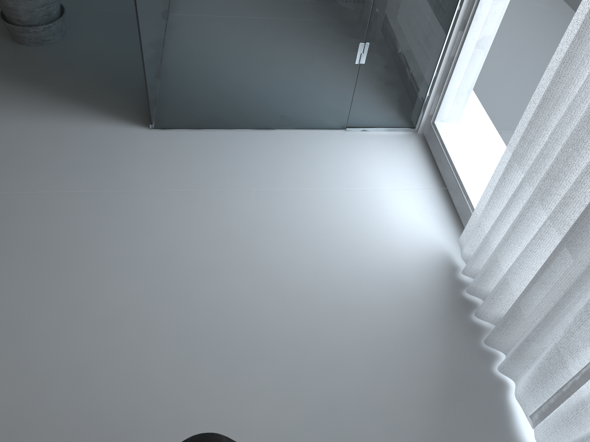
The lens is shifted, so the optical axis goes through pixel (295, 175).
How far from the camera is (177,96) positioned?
205 cm

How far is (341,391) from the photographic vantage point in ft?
4.75

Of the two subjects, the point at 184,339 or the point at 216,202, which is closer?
the point at 184,339

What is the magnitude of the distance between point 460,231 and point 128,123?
56.0 inches

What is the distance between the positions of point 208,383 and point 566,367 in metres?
0.94

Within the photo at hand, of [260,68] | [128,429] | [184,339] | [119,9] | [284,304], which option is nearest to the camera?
[128,429]

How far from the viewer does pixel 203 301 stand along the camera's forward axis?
161 cm

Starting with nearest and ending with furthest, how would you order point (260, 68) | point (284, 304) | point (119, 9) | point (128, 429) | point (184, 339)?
1. point (128, 429)
2. point (184, 339)
3. point (284, 304)
4. point (260, 68)
5. point (119, 9)

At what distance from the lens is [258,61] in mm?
1973

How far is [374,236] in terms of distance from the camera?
1.86m

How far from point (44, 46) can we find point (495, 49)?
2.08 metres

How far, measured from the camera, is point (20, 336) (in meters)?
1.47

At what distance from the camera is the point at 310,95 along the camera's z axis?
2.12m

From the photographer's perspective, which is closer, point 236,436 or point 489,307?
point 236,436

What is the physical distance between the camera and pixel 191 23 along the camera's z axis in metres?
1.83

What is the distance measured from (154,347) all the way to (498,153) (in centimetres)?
130

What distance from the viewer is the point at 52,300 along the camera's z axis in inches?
61.3

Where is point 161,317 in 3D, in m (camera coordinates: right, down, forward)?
(-0.41, 0.43, 1.55)

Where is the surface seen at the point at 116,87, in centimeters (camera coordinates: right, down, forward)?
(-82, -40, 233)

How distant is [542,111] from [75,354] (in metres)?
1.43

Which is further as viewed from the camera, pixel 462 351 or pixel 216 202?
pixel 216 202

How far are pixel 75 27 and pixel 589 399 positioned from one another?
2680 mm

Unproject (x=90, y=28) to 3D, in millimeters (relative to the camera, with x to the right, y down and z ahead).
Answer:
(-1073, -772, 2667)
